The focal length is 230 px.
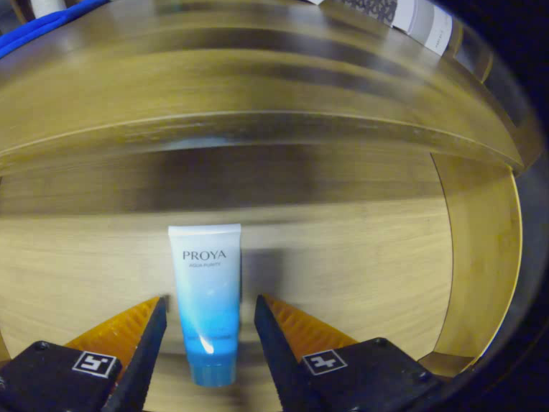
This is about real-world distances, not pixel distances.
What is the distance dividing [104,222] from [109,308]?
70 millimetres

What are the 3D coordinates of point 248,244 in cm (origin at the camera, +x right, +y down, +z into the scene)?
(-1.6, 2.7, 14.1)

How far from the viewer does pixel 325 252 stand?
150 millimetres

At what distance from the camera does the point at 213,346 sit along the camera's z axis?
9.6cm

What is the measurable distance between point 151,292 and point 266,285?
74 millimetres

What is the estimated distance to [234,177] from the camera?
147 mm

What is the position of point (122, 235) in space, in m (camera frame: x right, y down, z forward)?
(-0.097, 0.022, 0.125)

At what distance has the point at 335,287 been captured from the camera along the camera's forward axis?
14.6cm

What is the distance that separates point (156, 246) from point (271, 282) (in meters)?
0.078

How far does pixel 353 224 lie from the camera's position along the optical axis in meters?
0.159

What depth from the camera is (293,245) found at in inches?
5.78

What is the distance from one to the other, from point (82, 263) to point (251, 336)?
0.431 ft

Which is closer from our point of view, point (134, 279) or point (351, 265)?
point (134, 279)

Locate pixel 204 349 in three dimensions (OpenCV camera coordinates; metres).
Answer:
(-0.030, 0.087, 0.094)

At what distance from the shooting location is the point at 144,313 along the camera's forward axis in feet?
0.306

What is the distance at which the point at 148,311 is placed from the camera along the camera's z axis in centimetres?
9.6

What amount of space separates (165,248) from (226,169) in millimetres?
71

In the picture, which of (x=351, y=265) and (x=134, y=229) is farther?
(x=351, y=265)

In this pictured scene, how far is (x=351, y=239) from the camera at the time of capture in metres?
0.156

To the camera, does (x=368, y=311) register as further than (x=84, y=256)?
Yes

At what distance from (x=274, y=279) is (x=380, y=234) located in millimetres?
89
